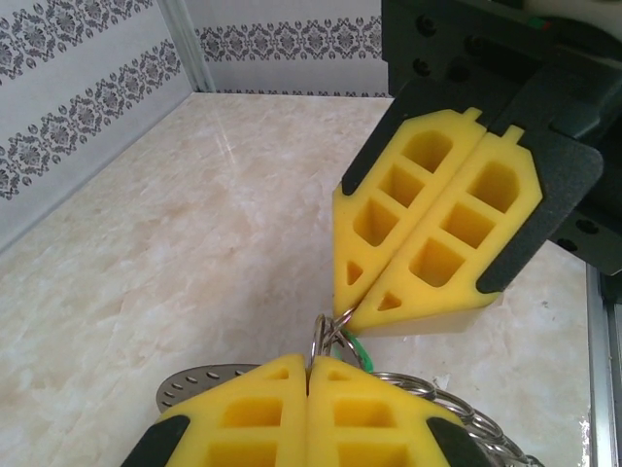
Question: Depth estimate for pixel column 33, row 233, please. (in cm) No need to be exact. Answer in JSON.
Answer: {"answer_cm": 57}

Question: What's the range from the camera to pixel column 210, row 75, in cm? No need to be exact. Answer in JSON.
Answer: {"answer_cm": 87}

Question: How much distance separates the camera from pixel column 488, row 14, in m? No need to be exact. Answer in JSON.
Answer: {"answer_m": 0.10}

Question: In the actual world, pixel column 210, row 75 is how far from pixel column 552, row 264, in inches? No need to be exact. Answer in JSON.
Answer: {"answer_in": 31}

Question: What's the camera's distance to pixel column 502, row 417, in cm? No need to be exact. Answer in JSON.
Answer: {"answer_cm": 28}

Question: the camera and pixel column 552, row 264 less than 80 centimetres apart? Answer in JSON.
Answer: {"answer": true}

